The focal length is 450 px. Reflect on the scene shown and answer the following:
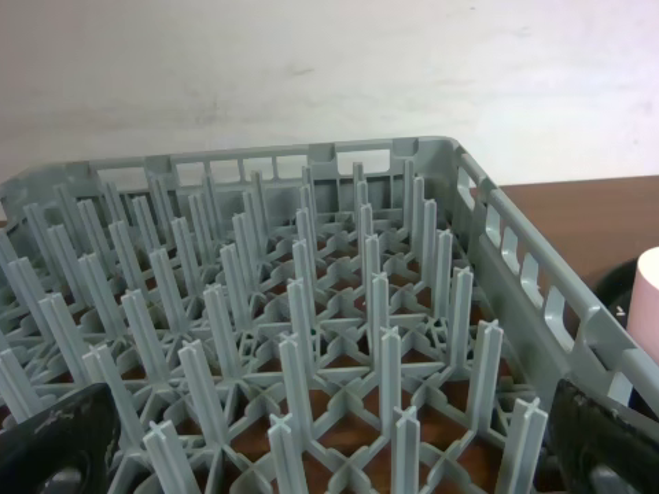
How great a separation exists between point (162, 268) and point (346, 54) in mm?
347

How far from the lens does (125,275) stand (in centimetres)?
41.2

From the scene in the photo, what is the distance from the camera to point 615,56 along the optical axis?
1.779 feet

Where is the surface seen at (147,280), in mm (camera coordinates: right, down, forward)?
(-181, 34, 447)

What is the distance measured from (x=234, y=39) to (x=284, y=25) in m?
0.063

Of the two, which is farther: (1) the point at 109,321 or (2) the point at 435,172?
(2) the point at 435,172

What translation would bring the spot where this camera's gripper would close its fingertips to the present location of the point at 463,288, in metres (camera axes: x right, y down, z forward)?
(0.084, -0.007, 0.187)

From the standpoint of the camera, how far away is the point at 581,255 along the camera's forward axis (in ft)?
1.490

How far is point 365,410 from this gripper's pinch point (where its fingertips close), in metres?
0.204

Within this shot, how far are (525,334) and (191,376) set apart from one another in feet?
0.712

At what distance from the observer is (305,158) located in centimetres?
53.2

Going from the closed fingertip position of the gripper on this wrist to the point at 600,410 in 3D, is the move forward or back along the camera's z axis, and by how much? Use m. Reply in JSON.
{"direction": "back", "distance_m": 0.018}

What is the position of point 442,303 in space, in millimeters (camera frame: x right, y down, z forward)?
(91, 46, 357)

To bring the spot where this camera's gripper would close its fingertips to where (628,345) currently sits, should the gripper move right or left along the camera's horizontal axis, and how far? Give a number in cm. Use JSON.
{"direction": "right", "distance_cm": 13.8}

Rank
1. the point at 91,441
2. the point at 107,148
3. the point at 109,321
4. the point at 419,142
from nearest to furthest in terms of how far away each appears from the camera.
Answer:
the point at 91,441
the point at 109,321
the point at 419,142
the point at 107,148

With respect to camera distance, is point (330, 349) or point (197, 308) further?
point (197, 308)

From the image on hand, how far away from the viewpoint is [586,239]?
48.0 cm

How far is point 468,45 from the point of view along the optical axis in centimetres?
53.8

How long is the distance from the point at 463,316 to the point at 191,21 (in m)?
0.463

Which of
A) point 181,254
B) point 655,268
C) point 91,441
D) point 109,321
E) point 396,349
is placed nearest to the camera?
point 91,441

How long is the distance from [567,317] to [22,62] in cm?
65.0

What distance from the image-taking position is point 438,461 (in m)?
0.246

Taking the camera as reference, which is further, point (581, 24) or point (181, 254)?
point (581, 24)

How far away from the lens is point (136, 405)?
12.00 inches

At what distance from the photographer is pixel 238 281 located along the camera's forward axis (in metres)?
0.368

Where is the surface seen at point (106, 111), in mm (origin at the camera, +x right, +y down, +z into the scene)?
(-287, -174, 576)

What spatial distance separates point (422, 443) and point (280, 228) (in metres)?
0.316
